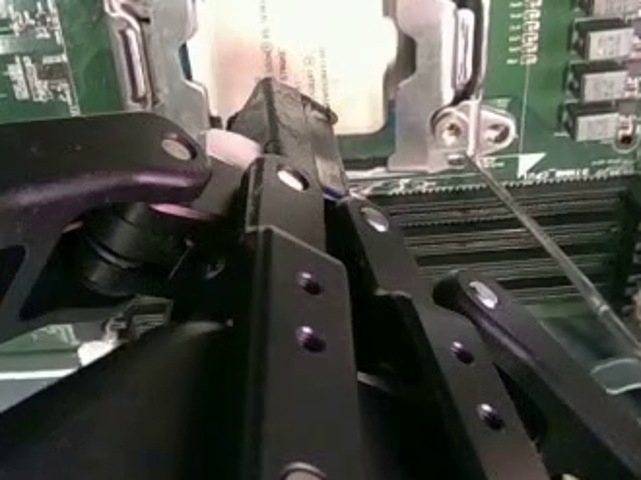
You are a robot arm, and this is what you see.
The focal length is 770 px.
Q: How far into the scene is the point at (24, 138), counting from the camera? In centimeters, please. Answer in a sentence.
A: The z-distance from the camera to the point at (24, 138) is 9.1 centimeters.
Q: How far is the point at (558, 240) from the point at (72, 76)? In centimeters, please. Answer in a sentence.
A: The point at (72, 76) lies at a distance from the point at (558, 240) of about 13.3 centimeters.
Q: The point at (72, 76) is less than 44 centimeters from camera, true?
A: Yes
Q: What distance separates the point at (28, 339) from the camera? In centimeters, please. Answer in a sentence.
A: Measured from the camera, the point at (28, 339) is 22.6 centimeters away.
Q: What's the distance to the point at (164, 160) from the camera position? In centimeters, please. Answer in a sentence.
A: The distance between the lens and the point at (164, 160) is 10.5 centimeters.
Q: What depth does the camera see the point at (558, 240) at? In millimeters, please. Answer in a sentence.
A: The range from the camera to the point at (558, 240) is 214 millimeters.
